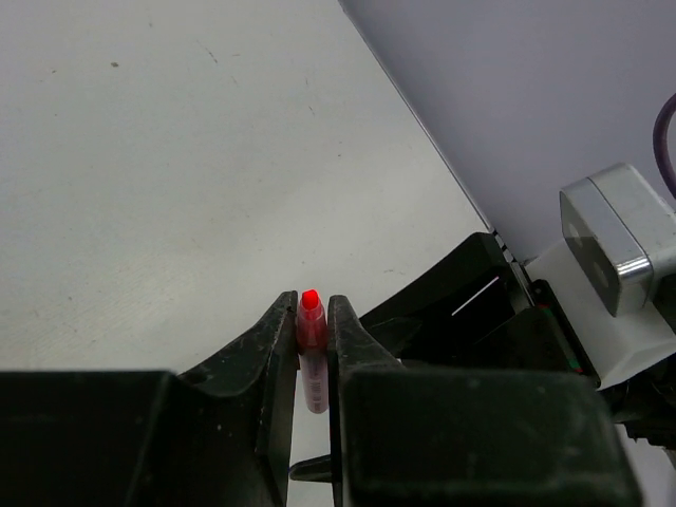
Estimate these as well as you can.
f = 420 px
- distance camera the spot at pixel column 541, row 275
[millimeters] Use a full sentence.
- From where the picture was taken, the spot at pixel column 541, row 275 is about 183 mm away.
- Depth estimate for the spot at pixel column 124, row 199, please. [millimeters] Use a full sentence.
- In camera coordinates, the spot at pixel column 124, row 199 has a depth of 374 mm.
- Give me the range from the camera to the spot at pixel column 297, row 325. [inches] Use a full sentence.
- Looking through the camera, the spot at pixel column 297, row 325 is about 5.3 in away.
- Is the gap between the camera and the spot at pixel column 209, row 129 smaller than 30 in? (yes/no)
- Yes.
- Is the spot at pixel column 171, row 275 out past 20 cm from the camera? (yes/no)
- Yes.
